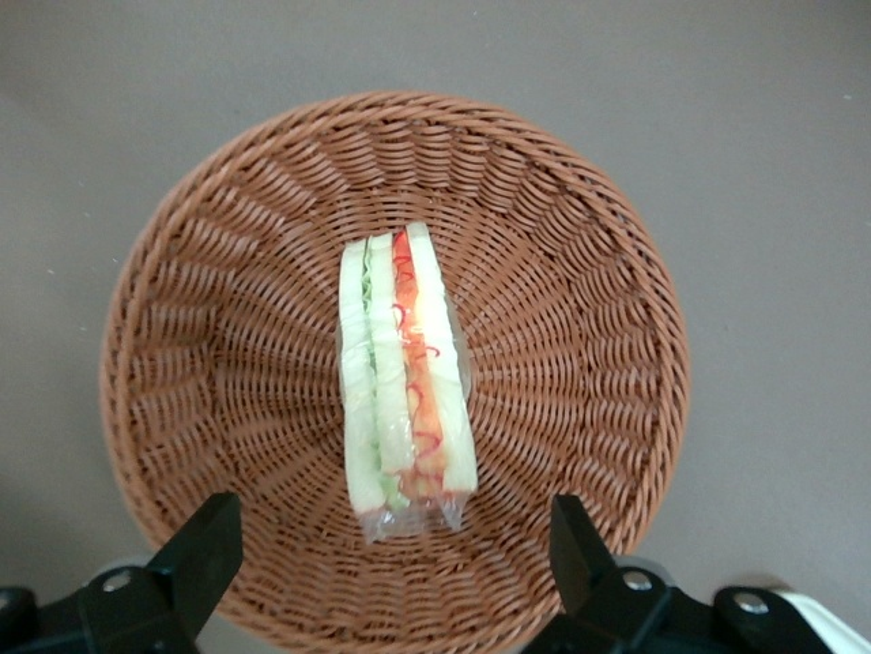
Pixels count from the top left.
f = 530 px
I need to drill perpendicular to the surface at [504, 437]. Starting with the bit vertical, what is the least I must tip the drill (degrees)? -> Approximately 6°
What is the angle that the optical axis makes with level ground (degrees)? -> Approximately 85°
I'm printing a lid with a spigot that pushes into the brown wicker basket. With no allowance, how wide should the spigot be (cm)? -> Approximately 26.8 cm
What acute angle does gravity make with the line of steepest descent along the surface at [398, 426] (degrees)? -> Approximately 53°
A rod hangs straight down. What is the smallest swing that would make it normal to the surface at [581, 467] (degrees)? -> Approximately 61°
